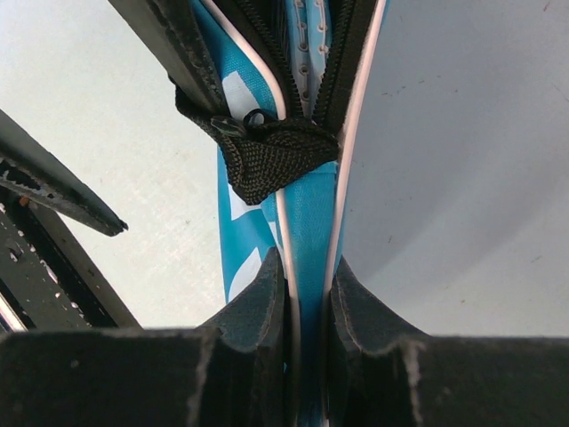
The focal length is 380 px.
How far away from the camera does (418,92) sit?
30.9cm

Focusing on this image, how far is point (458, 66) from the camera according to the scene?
30.5cm

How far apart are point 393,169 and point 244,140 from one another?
0.23m

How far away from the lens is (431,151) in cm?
30.5

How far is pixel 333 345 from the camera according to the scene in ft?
0.27

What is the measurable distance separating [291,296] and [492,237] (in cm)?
25.6

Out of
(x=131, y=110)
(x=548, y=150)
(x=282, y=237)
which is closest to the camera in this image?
(x=282, y=237)

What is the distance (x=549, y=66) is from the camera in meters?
0.29

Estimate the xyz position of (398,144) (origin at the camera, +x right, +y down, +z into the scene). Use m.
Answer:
(0.094, -0.057, 0.309)

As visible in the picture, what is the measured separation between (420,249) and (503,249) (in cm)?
6.6

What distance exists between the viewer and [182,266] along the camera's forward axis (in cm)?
33.2

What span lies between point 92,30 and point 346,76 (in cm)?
33.7

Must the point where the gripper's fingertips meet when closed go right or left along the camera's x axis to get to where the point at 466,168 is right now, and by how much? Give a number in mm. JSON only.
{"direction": "right", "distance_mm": 138}

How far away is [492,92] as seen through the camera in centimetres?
30.0

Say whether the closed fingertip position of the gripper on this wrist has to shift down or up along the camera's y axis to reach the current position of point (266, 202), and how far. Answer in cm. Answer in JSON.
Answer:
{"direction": "up", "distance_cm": 2.0}

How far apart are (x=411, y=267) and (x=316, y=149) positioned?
0.23 meters

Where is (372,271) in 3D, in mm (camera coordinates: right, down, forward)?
(72, 47, 307)

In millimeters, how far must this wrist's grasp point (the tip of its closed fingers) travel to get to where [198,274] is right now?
200

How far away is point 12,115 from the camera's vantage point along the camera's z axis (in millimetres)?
362

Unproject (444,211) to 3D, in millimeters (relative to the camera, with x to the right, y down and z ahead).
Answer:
(129, -2, 301)

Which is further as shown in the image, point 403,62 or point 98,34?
point 98,34

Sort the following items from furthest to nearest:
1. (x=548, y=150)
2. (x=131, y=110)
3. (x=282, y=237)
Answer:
1. (x=131, y=110)
2. (x=548, y=150)
3. (x=282, y=237)

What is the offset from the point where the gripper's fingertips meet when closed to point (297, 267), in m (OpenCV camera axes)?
(-0.006, -0.003, -0.051)

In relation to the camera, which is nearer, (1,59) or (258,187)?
(258,187)

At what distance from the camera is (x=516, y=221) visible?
293mm

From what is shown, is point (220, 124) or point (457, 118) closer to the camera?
point (220, 124)

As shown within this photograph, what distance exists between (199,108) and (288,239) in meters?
0.05
